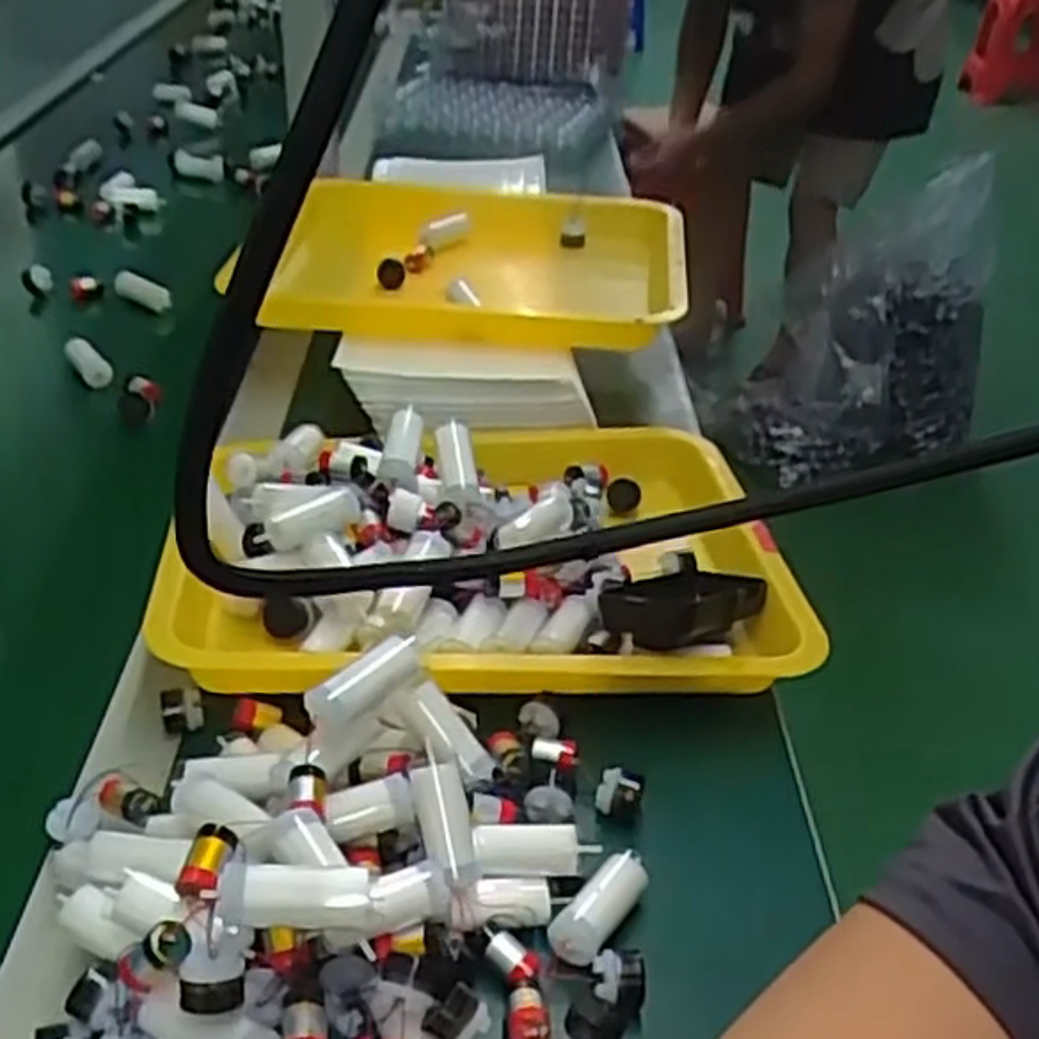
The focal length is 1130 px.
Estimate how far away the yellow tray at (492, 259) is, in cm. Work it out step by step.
Edge pixels: (274, 268), (688, 295)
Physical size ≈ 31.9 cm
Size in the image = √((688 − 274)² + (295 − 268)²) = 415 px
Distance = focal length × physical size / size in the image = 1130 × 31.9 / 415 = 86.9 cm
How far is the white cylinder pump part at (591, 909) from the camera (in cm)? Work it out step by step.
Edge pixels: (639, 856), (558, 959)
Physical size ≈ 5.2 cm
Size in the image = √((639 − 558)² + (959 − 856)²) = 131 px
Distance = focal length × physical size / size in the image = 1130 × 5.2 / 131 = 44.9 cm
